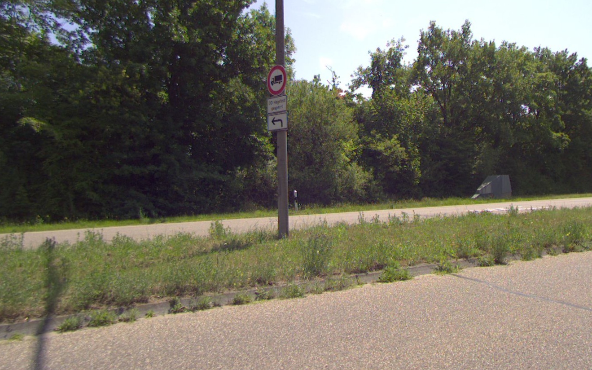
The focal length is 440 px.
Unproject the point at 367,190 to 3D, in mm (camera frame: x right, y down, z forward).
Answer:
(4308, 284, 26405)

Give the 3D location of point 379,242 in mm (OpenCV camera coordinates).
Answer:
(1340, 871, 7002)

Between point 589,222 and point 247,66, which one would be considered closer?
point 589,222

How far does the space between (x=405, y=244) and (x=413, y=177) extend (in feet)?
70.7

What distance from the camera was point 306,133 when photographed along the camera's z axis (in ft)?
79.8

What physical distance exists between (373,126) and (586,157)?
29.5m

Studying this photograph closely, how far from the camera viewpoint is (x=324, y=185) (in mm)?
24719

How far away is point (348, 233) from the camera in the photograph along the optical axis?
884cm

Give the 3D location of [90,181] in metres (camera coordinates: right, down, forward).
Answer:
(-8.21, -0.16, 18.25)

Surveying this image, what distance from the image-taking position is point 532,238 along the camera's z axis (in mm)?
8055

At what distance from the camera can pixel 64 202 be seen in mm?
17574

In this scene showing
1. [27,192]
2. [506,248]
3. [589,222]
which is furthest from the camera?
[27,192]

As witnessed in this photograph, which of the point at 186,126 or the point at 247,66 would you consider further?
the point at 186,126

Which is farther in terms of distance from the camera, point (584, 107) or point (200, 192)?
point (584, 107)

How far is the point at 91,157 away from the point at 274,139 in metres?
12.9

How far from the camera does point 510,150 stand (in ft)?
127

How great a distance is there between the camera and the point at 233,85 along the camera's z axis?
88.7 feet

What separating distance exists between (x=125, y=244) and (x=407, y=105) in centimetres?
2635

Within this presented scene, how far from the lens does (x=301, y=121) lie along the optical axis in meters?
25.2

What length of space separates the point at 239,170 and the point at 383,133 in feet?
36.2

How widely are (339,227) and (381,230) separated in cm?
104

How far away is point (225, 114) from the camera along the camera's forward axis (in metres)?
23.3

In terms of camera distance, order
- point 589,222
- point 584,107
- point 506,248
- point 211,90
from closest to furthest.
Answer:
point 506,248 → point 589,222 → point 211,90 → point 584,107
